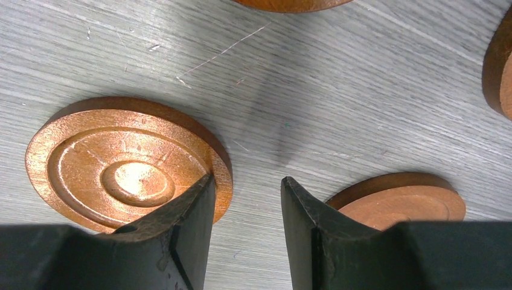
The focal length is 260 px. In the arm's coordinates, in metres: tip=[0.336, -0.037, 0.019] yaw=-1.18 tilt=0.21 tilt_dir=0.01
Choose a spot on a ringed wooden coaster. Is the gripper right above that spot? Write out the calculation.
Ringed wooden coaster: pixel (496, 72)
Spot straight below the gripper: (246, 168)
Error right in the picture: about 0.111 m
Error up in the picture: about 0.062 m
Picture right, in the arm's axes = (cos(yaw), sin(yaw)) = (cos(-1.18), sin(-1.18)) = (0.381, -0.925)
Picture up, in the arm's axes = (-sin(yaw), cos(yaw)) = (0.925, 0.381)
Move = error right * picture right + error up * picture up = 0.111 * (0.381, -0.925) + 0.062 * (0.925, 0.381) = (0.100, -0.079) m
Goal = tip + move = (0.336, -0.037) + (0.100, -0.079) = (0.436, -0.116) m
Distance to move = sqrt(0.100^2 + (-0.079)^2) = 0.127 m
Lined up (within 0.02 m)? 0.127 >= 0.02, so no
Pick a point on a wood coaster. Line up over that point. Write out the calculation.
Wood coaster: pixel (119, 151)
Spot straight below the gripper: (246, 168)
Error right in the picture: about -0.065 m
Error up in the picture: about 0.024 m
Picture right, in the arm's axes = (cos(yaw), sin(yaw)) = (cos(-1.18), sin(-1.18)) = (0.381, -0.925)
Picture up, in the arm's axes = (-sin(yaw), cos(yaw)) = (0.925, 0.381)
Move = error right * picture right + error up * picture up = -0.065 * (0.381, -0.925) + 0.024 * (0.925, 0.381) = (-0.003, 0.069) m
Goal = tip + move = (0.336, -0.037) + (-0.003, 0.069) = (0.333, 0.032) m
Distance to move = sqrt((-0.003)^2 + 0.069^2) = 0.069 m
Lined up before moving (within 0.02 m)? 0.069 >= 0.02, so no
